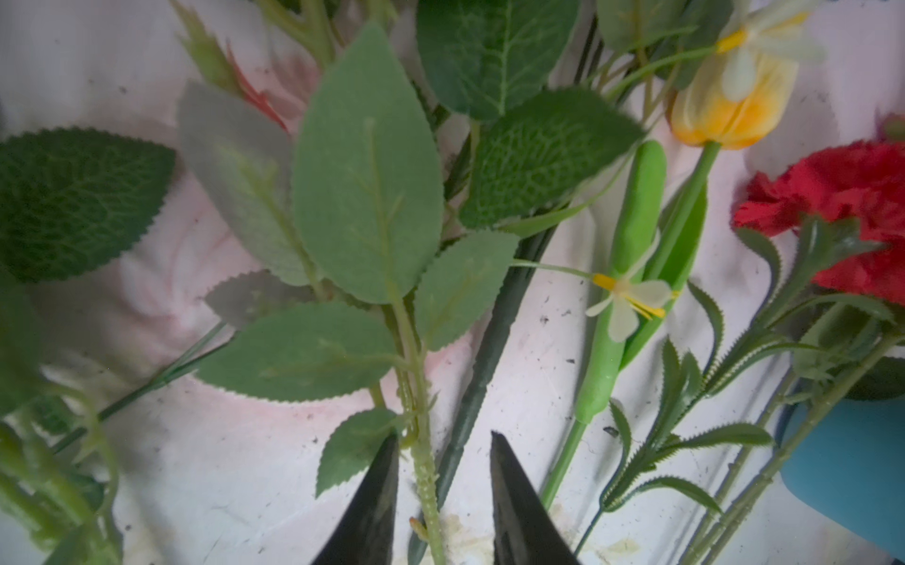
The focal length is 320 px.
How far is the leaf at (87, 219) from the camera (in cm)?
6.8
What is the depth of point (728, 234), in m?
0.159
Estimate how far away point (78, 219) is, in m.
0.069
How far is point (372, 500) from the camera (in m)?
0.070
